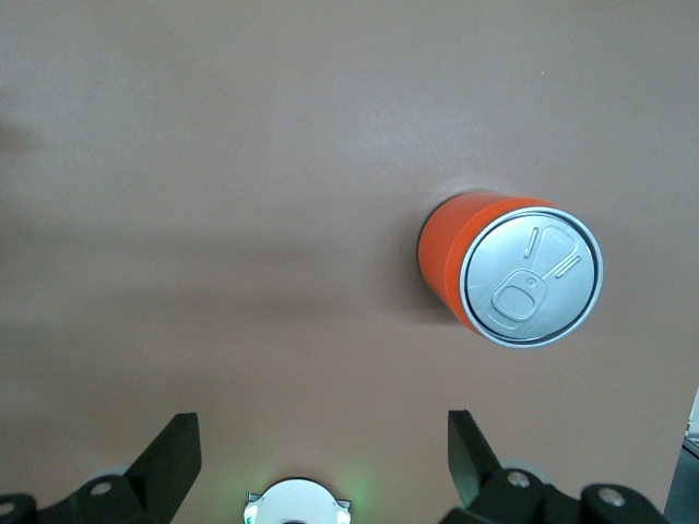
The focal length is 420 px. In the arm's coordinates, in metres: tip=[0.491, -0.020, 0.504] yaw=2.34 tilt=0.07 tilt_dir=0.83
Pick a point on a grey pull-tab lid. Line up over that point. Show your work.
Grey pull-tab lid: pixel (532, 266)
Going straight down, the gripper lands at: (340, 241)
Error right in the image ≈ 0.216 m
Error up in the image ≈ -0.004 m
Image right, in the arm's axes = (cos(yaw), sin(yaw)) = (cos(2.34), sin(2.34)) = (-0.696, 0.718)
Image up, in the arm's axes = (-sin(yaw), cos(yaw)) = (-0.718, -0.696)
Move = error right × image right + error up × image up = 0.216 × (-0.696, 0.718) + (-0.004) × (-0.718, -0.696) = (-0.147, 0.158) m
Target = tip + move = (0.491, -0.020) + (-0.147, 0.158) = (0.344, 0.138) m
Length of the move = √((-0.147)² + 0.158²) = 0.216 m
Lined up to begin with (within 0.02 m)? 0.216 ≥ 0.02, so no
